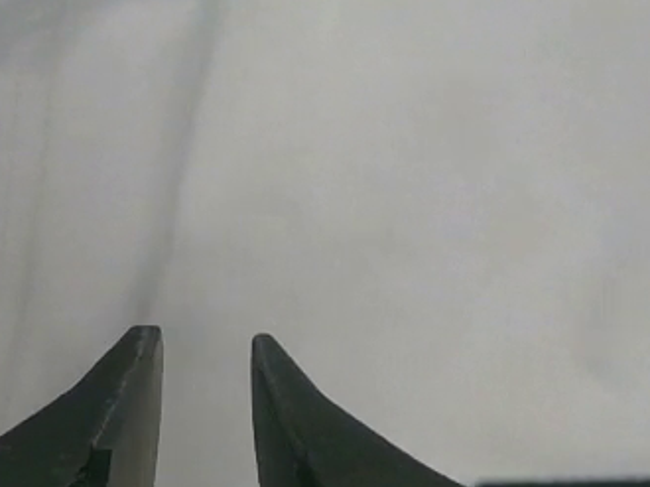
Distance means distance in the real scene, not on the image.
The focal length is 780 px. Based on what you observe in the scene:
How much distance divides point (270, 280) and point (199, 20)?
0.068 metres

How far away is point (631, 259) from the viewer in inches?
9.22

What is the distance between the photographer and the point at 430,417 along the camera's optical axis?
23.4 cm

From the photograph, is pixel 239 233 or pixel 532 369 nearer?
pixel 239 233

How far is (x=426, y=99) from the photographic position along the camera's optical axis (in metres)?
0.196

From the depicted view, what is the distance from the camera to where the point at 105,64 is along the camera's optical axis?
0.553 feet

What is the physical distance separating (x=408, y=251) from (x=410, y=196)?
1.5 cm

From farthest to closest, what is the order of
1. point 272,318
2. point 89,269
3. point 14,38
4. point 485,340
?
point 485,340
point 272,318
point 89,269
point 14,38

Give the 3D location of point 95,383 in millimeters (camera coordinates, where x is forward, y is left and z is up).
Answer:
(108, 33, -20)

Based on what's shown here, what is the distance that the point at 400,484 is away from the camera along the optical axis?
0.257 ft

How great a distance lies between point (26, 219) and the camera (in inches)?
6.91

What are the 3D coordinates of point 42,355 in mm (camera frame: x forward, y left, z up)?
(189, 72, -29)

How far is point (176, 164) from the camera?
0.182 m

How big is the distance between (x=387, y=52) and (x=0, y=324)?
115mm

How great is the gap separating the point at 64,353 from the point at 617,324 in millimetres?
160

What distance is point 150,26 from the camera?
0.553 feet

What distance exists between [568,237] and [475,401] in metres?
0.054

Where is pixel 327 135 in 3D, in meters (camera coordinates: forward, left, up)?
(0.191, 0.000, 0.026)

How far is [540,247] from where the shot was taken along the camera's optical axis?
0.223 m

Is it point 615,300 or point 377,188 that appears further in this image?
point 615,300

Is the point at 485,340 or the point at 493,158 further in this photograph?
the point at 485,340

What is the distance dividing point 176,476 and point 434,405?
0.255 feet

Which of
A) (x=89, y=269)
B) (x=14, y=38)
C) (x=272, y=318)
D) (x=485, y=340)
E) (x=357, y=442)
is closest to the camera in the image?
(x=357, y=442)
